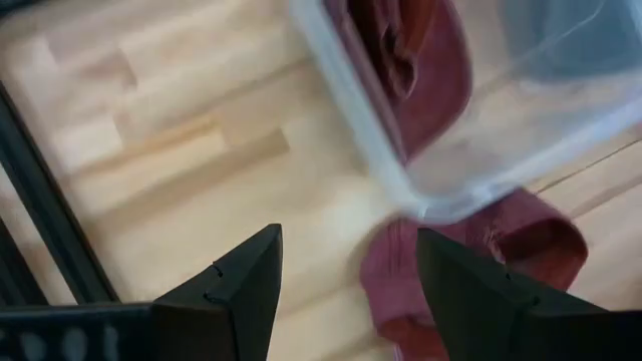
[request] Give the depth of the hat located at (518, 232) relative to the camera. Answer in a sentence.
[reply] The camera is 29.4 cm from the hat located at (518, 232).
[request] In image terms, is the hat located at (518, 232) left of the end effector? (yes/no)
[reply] No
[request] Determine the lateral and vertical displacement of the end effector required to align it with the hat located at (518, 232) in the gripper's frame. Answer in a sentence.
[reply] The alignment correction needed for the hat located at (518, 232) in the gripper frame is 16.7 cm to the right and 8.7 cm down.
